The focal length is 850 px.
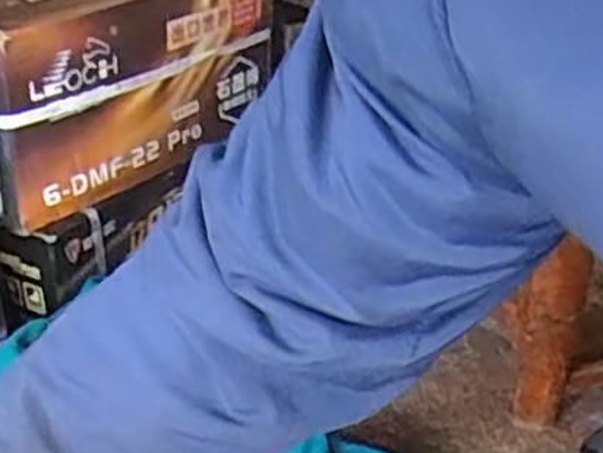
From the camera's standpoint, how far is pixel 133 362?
38.0 centimetres

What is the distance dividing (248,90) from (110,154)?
244mm

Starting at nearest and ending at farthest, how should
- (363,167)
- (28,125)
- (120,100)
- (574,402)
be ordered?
(363,167), (28,125), (120,100), (574,402)

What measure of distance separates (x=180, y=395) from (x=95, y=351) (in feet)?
0.15

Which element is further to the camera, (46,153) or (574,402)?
(574,402)

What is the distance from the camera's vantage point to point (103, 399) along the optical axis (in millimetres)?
390

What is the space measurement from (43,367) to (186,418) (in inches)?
3.11

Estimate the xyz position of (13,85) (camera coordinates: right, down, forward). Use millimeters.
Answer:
(-262, -128, 763)

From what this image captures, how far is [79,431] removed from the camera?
39.9cm

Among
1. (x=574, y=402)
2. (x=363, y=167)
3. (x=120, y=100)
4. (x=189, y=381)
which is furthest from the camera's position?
(x=574, y=402)

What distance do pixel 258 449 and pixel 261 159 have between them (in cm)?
14.6

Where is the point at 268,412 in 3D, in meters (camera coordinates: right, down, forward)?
(-0.015, 0.083, 0.377)

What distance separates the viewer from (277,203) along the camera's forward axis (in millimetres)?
316

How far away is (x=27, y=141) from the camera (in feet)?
2.63

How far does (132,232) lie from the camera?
0.95 m

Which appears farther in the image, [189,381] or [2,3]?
[2,3]

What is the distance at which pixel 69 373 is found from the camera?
15.61 inches

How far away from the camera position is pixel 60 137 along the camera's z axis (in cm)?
83.0

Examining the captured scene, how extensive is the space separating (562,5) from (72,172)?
721mm

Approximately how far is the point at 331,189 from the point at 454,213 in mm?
40

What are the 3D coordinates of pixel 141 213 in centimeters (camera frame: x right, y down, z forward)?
(-18.4, -1.5, 96.7)

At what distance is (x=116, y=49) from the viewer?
33.46 inches
